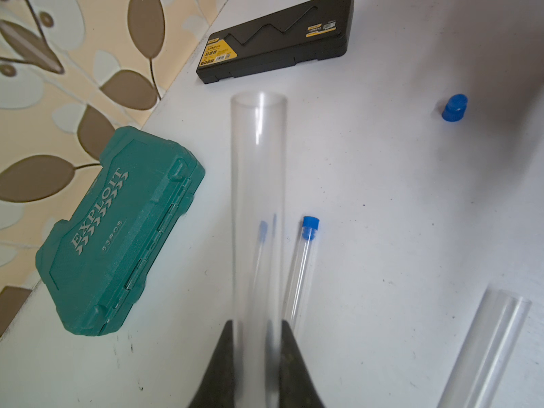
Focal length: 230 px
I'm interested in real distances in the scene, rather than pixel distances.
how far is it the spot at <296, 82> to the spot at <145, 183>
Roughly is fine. They're about 237 millimetres apart.
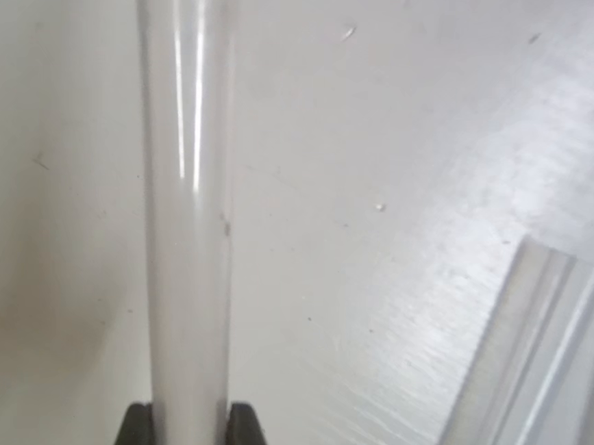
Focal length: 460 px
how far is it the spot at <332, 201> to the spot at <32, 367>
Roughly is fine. They're about 114 millimetres apart.
